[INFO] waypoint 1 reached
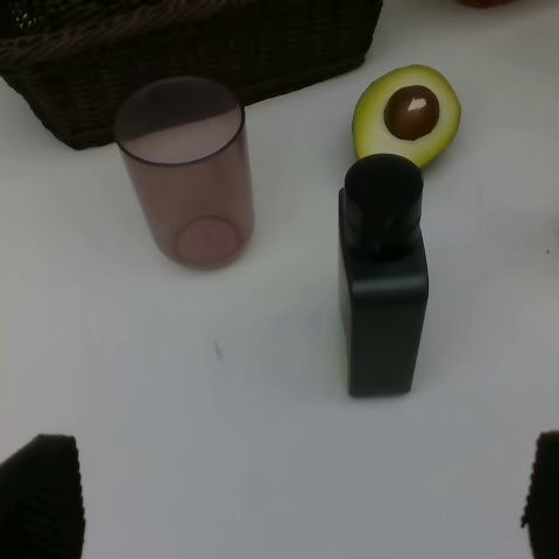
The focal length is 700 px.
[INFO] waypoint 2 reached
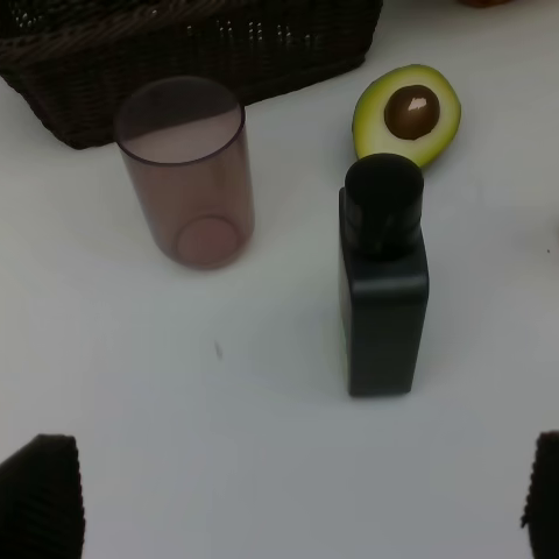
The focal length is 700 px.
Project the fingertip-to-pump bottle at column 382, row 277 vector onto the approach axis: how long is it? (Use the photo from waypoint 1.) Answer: 16.9 cm ahead.
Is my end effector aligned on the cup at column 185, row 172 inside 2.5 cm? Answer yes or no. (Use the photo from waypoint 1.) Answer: no
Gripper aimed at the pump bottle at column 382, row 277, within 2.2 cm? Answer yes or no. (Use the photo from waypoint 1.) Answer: no
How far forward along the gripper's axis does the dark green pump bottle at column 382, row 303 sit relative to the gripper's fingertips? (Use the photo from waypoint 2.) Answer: The dark green pump bottle at column 382, row 303: 16.8 cm.
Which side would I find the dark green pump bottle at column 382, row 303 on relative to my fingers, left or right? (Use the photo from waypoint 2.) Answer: Looks like right.
